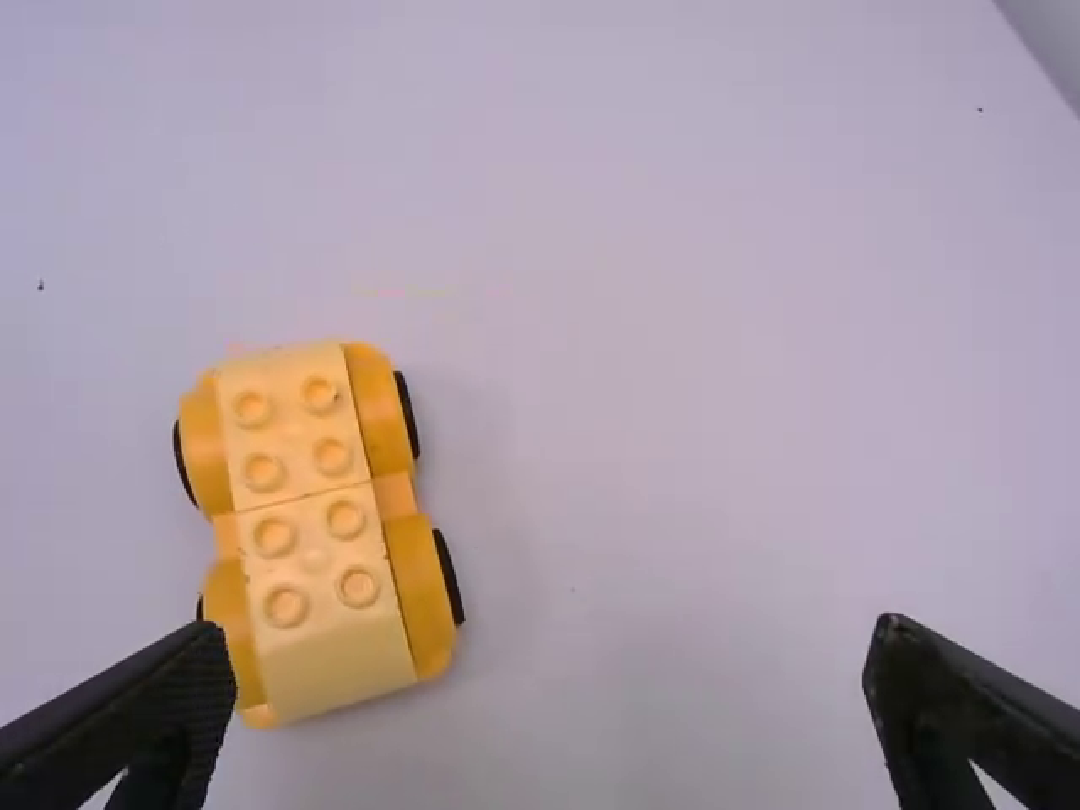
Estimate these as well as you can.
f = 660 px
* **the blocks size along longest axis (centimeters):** 9
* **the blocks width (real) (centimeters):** 5
